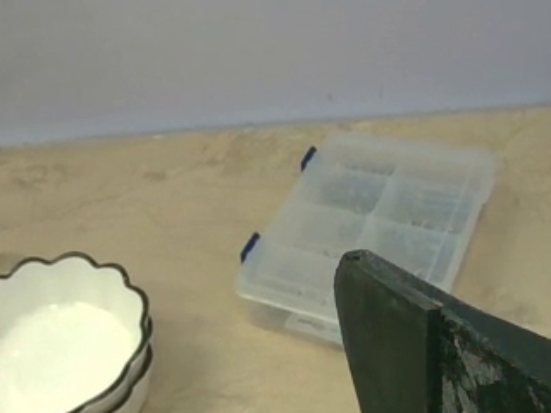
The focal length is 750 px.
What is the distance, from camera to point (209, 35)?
731mm

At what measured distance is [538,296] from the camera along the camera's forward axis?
22.15 inches

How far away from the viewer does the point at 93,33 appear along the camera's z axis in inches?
28.65

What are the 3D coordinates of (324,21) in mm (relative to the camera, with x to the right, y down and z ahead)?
(43, -176, 727)

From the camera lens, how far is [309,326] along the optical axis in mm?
527

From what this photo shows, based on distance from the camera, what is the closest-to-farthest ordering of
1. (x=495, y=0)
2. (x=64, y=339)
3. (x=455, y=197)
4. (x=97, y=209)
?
1. (x=64, y=339)
2. (x=455, y=197)
3. (x=97, y=209)
4. (x=495, y=0)

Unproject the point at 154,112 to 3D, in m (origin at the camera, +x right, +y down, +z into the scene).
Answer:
(-0.130, -0.099, 0.782)

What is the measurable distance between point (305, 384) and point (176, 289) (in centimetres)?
13.3

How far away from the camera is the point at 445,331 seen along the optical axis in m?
0.108

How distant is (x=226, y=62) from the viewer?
0.751m

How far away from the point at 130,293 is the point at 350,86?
14.46 inches

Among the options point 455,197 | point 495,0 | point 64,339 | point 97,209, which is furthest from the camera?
point 495,0

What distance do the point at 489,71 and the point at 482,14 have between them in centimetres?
6.0

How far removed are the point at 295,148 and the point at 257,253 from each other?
19.7 cm

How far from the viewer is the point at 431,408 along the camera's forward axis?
0.111 meters

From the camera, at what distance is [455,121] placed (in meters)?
0.744

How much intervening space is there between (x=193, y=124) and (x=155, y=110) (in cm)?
4.3

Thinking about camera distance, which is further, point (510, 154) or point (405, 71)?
point (405, 71)

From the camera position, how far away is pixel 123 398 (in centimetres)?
44.9

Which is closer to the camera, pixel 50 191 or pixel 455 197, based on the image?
pixel 455 197

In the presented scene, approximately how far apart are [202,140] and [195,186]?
0.246 ft

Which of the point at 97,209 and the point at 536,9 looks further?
the point at 536,9

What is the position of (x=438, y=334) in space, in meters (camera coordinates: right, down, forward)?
(0.022, 0.018, 0.110)
